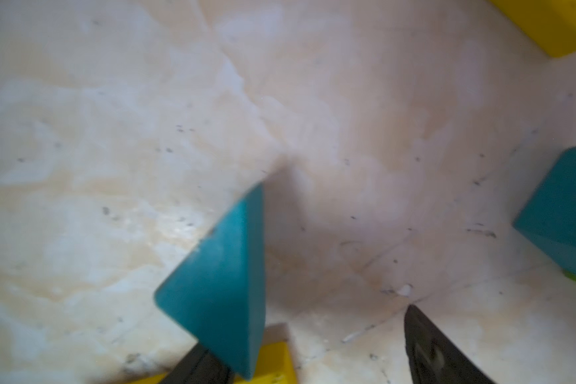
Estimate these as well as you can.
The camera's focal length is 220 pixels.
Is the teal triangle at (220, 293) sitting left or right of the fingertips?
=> Left.
